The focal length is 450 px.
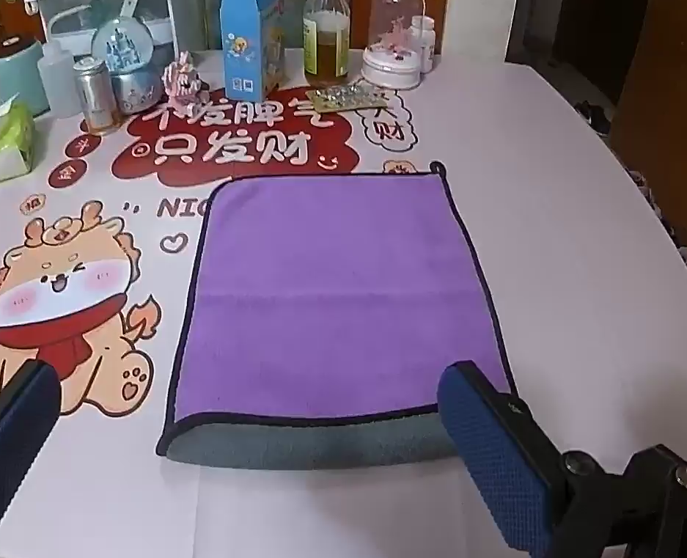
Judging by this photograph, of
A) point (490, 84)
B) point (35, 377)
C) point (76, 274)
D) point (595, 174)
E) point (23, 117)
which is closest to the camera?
point (35, 377)

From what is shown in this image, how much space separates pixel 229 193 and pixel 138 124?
23.3 centimetres

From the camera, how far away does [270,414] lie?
1.128ft

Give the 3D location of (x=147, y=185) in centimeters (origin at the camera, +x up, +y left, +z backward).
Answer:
(11.4, 24.0, -50.9)

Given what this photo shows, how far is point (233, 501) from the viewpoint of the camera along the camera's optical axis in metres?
0.30

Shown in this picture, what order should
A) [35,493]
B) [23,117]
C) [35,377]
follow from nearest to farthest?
[35,377] → [35,493] → [23,117]

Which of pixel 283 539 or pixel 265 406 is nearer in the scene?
pixel 283 539

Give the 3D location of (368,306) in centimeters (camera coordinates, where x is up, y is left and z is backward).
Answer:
(-2.5, -2.4, -42.3)

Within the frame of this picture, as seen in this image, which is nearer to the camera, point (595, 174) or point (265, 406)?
point (265, 406)

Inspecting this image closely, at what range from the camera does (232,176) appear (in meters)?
0.53

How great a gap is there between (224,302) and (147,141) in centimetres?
31.6

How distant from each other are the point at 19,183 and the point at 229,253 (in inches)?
13.45

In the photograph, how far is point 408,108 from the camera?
67.5cm

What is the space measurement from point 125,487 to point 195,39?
0.77 meters

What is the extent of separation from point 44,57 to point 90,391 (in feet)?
1.78

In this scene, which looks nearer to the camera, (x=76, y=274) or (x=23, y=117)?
(x=76, y=274)

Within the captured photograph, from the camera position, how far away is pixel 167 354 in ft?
1.21

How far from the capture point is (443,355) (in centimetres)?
39.7

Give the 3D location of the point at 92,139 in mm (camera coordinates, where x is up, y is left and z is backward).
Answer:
(204, 364, -565)

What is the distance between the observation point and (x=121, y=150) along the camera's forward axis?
1.808 feet

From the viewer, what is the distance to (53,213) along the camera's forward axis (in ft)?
1.51

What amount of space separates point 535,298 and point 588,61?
323.3cm

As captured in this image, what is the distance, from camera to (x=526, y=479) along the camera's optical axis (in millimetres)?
78
